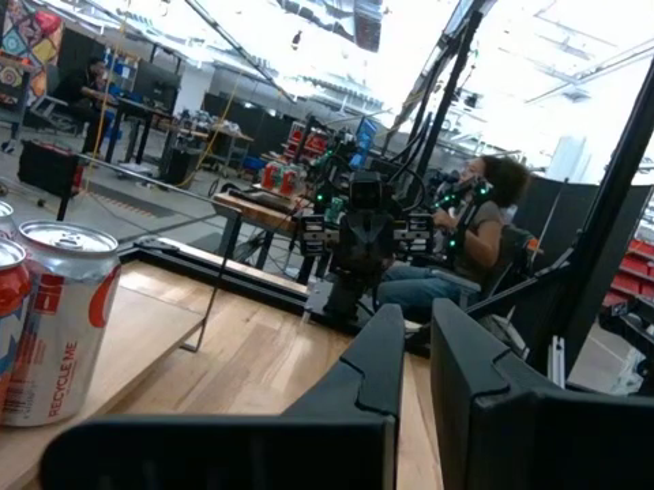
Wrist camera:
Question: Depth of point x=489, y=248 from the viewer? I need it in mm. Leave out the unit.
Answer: 1908

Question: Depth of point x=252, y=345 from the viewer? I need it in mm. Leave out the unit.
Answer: 618

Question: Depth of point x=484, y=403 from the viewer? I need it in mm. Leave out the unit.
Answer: 59

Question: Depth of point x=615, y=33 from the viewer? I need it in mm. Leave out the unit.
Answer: 3758

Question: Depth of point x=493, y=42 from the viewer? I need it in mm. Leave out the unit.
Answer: 4577

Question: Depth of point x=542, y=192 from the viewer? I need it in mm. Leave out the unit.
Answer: 4267

